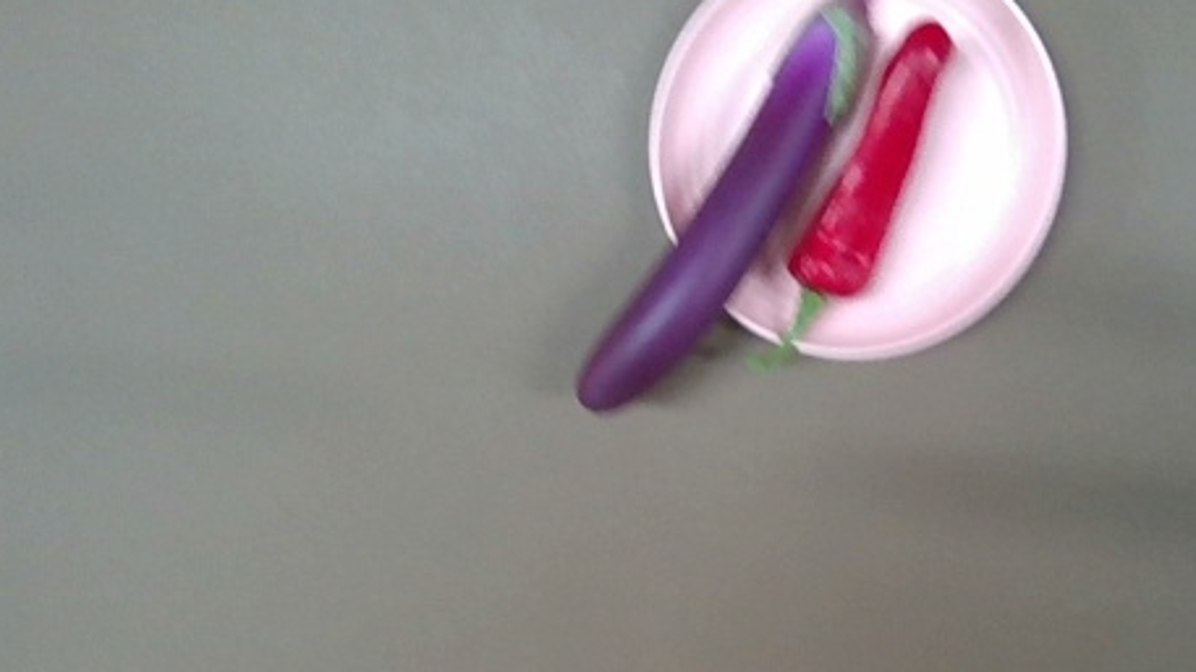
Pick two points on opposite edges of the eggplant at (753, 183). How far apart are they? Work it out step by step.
Physical size ≈ 22.9 cm
Edges: (608, 408), (868, 6)
Size in pixels = √((868 − 608)² + (408 − 6)²) = 479 px
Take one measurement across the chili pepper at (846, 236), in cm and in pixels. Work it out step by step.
Physical size ≈ 16.9 cm
Edges: (786, 356), (947, 35)
Size in pixels = √((947 − 786)² + (356 − 35)²) = 359 px
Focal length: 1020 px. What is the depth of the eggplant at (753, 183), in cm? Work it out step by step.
Depth = focal length × physical size ÷ size in pixels = 1020 × 22.9 ÷ 479 = 48.8 cm
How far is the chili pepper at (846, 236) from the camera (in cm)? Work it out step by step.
Depth = focal length × physical size ÷ size in pixels = 1020 × 16.9 ÷ 359 = 48.0 cm
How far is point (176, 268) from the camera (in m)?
0.562
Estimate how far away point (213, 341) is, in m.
0.571
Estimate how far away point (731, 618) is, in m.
0.582
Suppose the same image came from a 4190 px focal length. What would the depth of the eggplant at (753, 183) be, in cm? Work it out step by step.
Depth = focal length × physical size ÷ size in pixels = 4190 × 22.9 ÷ 479 = 200.3 cm
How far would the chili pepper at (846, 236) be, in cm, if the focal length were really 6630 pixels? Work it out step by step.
Depth = focal length × physical size ÷ size in pixels = 6630 × 16.9 ÷ 359 = 312.1 cm
